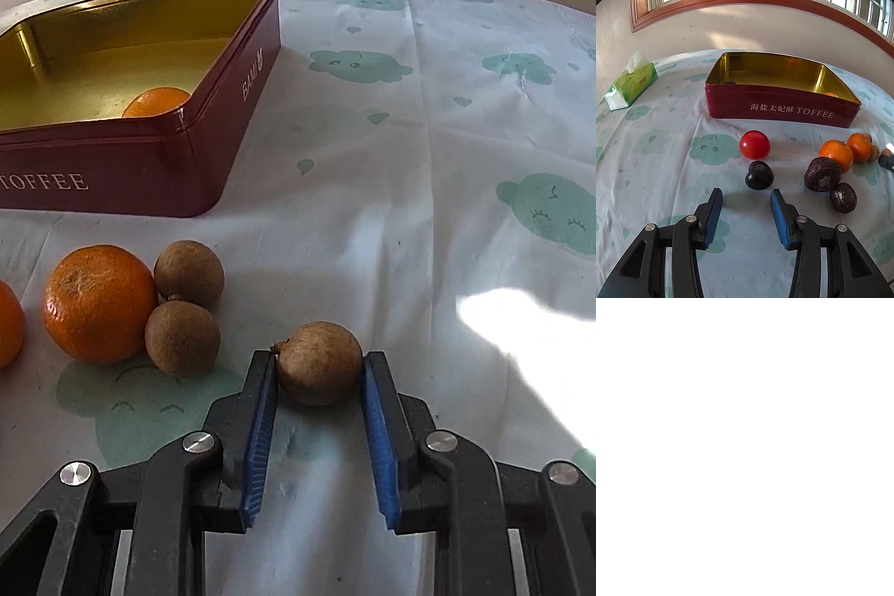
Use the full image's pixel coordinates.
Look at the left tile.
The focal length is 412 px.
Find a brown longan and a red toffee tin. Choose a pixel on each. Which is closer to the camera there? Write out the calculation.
Brown longan: at (319, 362), depth ≈ 10.8 cm
Red toffee tin: at (87, 180), depth ≈ 15.3 cm
Comparison: 10.8 < 15.3
Answer: brown longan
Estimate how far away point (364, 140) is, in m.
0.192
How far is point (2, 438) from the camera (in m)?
0.109
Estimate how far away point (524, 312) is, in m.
0.139
